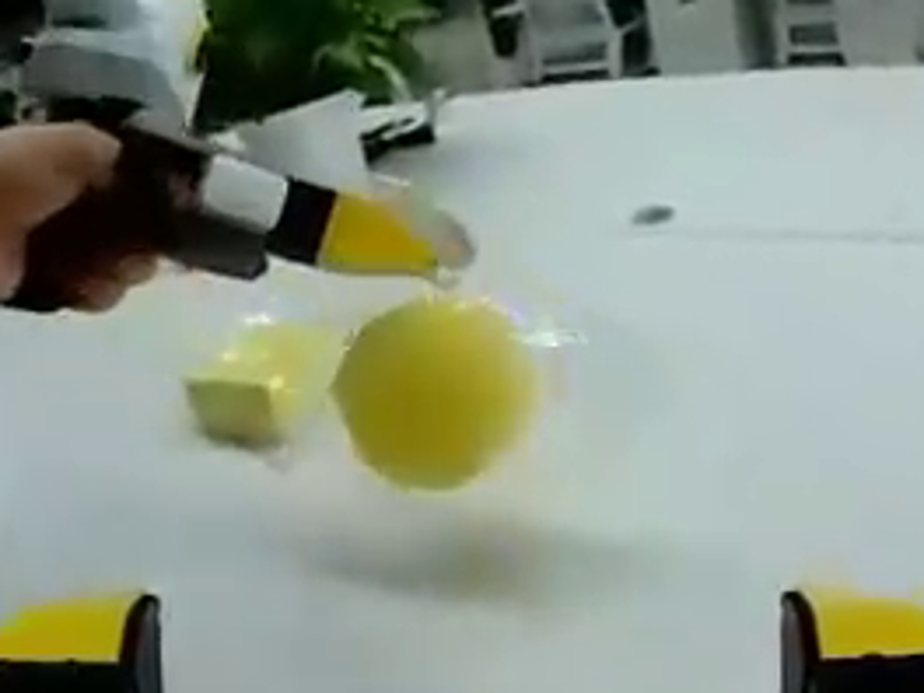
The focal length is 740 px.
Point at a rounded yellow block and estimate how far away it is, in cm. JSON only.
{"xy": [439, 379], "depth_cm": 28.9}
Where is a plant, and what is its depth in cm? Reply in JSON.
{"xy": [306, 12], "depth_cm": 78.6}
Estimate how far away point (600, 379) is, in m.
0.421
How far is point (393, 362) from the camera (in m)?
0.293
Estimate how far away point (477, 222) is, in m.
0.717
